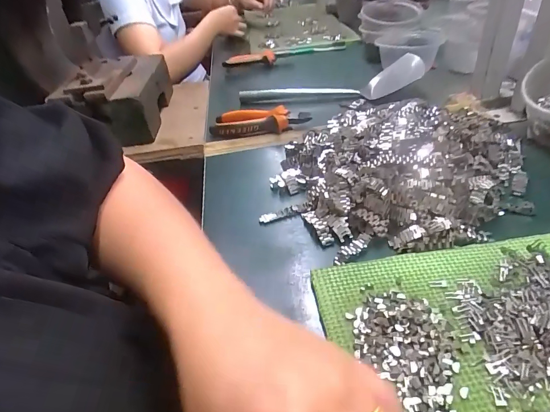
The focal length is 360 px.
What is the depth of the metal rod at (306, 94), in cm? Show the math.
Edge pixels: (238, 97), (359, 90)
Real size parallel to the image plane ≈ 20.7 cm
Size in pixels = √((359 − 238)² + (97 − 90)²) = 121 px
Depth = focal length × real size ÷ size in pixels = 360 × 20.7 ÷ 121 = 61.6 cm
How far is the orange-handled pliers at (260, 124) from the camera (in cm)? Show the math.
Edge pixels: (209, 127), (310, 115)
Real size parallel to the image plane ≈ 15.3 cm
Size in pixels = √((310 − 209)² + (127 − 115)²) = 102 px
Depth = focal length × real size ÷ size in pixels = 360 × 15.3 ÷ 102 = 54.0 cm
